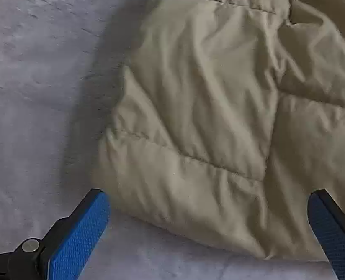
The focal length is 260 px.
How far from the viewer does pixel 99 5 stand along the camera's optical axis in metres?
0.25

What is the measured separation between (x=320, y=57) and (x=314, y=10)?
0.05m

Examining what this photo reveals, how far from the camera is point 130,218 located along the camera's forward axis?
0.19m

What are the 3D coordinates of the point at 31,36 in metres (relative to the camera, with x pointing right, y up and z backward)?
(-0.178, 0.121, -0.265)

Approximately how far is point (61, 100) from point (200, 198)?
0.17 meters

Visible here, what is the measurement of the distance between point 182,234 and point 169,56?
11.7cm

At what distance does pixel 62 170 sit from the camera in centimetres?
21.5

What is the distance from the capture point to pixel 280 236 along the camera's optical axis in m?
0.14

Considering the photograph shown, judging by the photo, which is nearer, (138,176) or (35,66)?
(138,176)

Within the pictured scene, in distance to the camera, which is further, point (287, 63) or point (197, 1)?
point (197, 1)

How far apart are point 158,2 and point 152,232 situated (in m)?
0.17

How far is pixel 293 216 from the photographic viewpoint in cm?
13.4

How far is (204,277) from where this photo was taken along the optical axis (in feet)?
0.56

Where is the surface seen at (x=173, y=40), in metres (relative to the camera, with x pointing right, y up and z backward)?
(-0.001, 0.067, -0.165)

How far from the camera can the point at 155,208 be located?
0.16m

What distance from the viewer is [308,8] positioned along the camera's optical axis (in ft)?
0.49

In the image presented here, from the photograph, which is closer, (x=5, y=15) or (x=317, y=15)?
(x=317, y=15)
